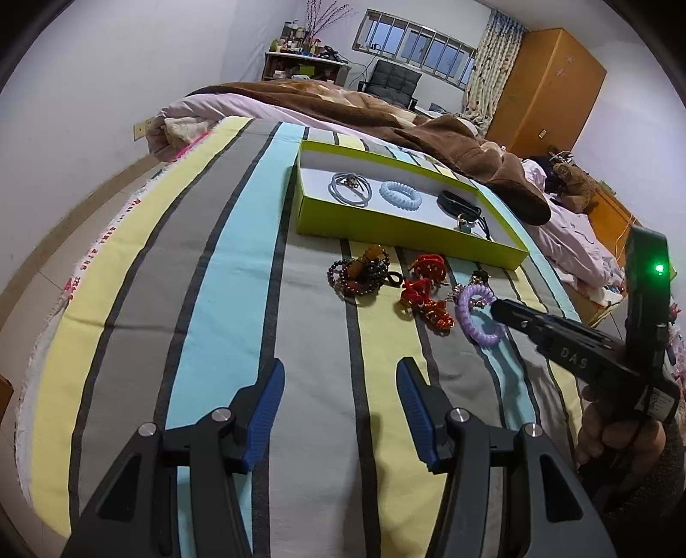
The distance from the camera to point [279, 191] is 24.2 cm.
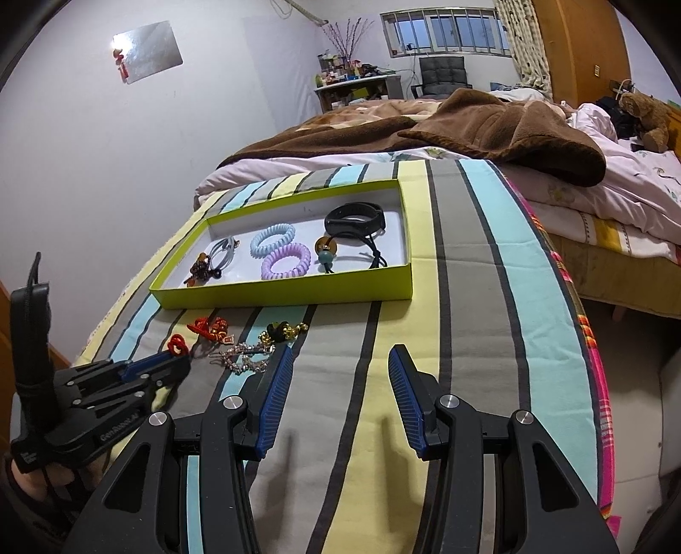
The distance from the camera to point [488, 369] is 13.4 cm.
